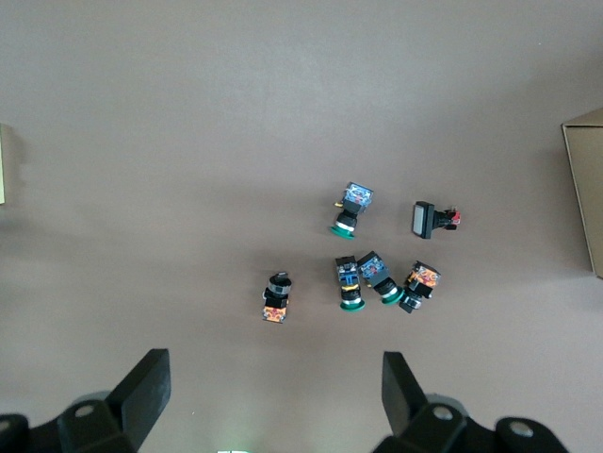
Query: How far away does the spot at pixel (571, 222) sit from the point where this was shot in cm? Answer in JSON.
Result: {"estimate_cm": 54.6}
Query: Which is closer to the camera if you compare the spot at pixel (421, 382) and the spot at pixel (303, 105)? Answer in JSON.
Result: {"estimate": "spot at pixel (303, 105)"}
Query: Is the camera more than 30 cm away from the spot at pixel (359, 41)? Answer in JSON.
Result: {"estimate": true}
